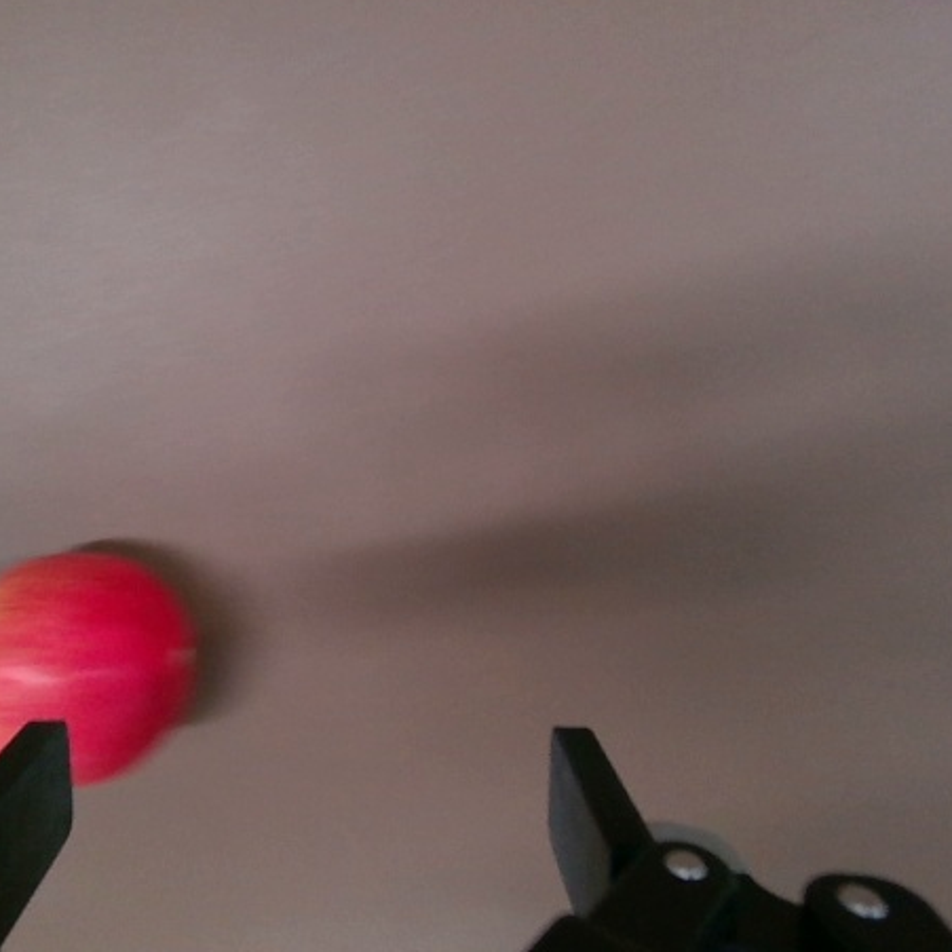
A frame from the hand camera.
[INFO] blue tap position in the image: Not in view
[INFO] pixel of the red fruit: (x=68, y=661)
